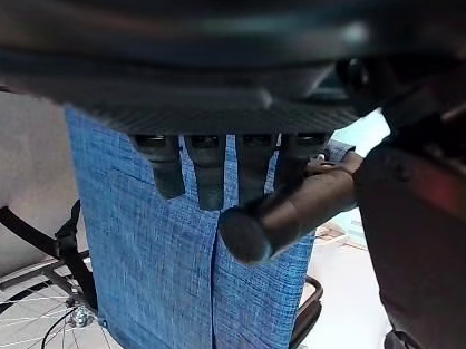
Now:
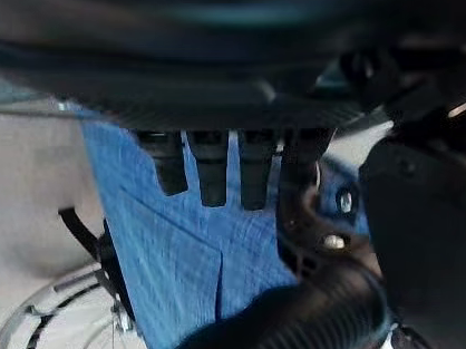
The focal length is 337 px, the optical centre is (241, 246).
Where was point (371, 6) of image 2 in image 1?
on the gripper
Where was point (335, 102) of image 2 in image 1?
on the gripper
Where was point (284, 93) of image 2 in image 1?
on the gripper
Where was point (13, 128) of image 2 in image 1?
out of view
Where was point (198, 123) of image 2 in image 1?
on the gripper
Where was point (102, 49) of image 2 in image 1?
on the gripper
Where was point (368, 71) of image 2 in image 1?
on the gripper
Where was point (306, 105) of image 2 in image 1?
on the gripper
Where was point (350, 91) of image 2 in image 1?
on the gripper
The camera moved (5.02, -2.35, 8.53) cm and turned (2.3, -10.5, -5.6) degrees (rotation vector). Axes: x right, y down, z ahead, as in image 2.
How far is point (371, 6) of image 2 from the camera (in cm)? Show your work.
Match in image 1: it moves with the camera, so can't triangulate
Estimated depth ≈ 4.3 cm
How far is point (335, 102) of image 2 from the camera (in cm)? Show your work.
Match in image 1: it moves with the camera, so can't triangulate
Estimated depth ≈ 6.4 cm
